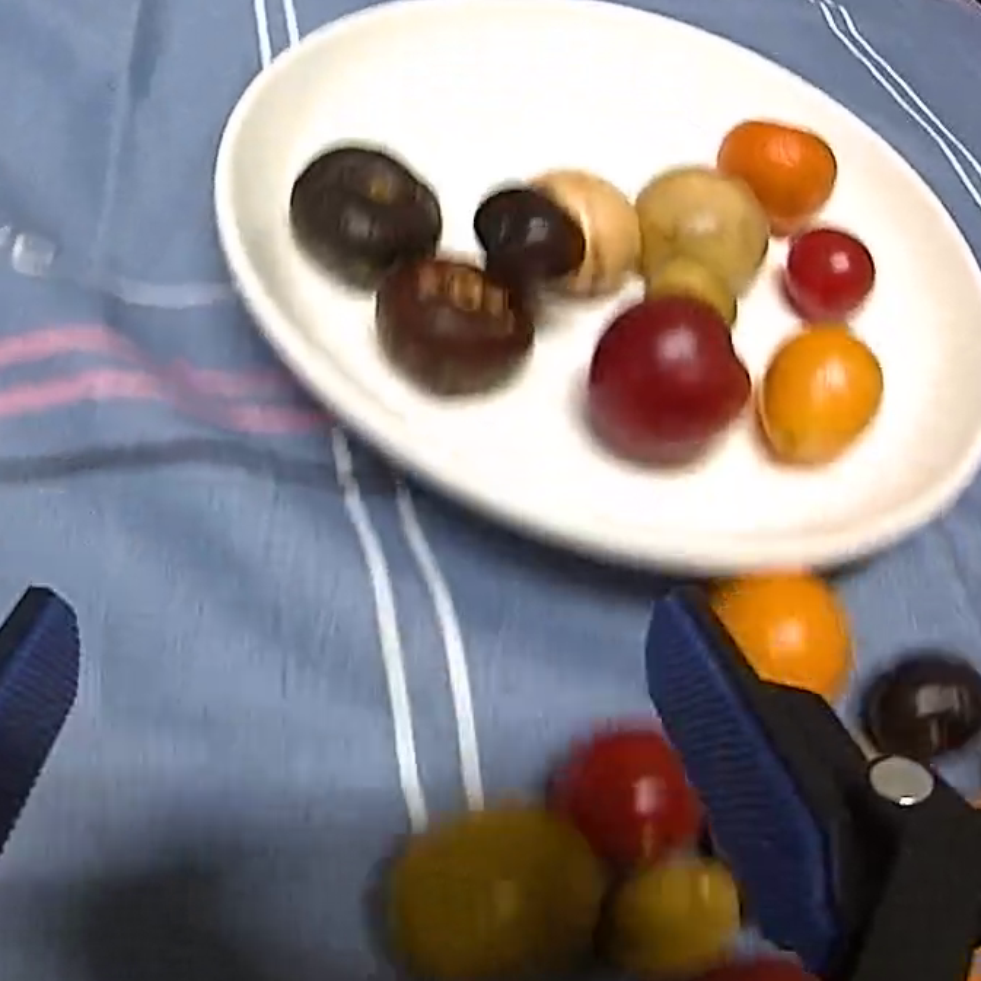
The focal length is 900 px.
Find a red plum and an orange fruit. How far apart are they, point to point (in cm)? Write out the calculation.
Red plum: at (666, 379), depth ≈ 20.6 cm
Orange fruit: at (819, 391), depth ≈ 21.3 cm
Offset across the image ≈ 4.8 cm
Depth offset = 21.3 − 20.6 = 0.7 cm
Straight-line distance = √(offset across the image² + depth offset²) = √(4.8² + 0.7²) = 4.9 cm
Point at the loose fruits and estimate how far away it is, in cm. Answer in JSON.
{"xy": [630, 798], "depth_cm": 15.1}
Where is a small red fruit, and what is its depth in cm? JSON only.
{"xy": [828, 273], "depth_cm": 25.6}
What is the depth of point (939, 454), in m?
0.212
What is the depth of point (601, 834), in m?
0.149
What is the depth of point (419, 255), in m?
0.252
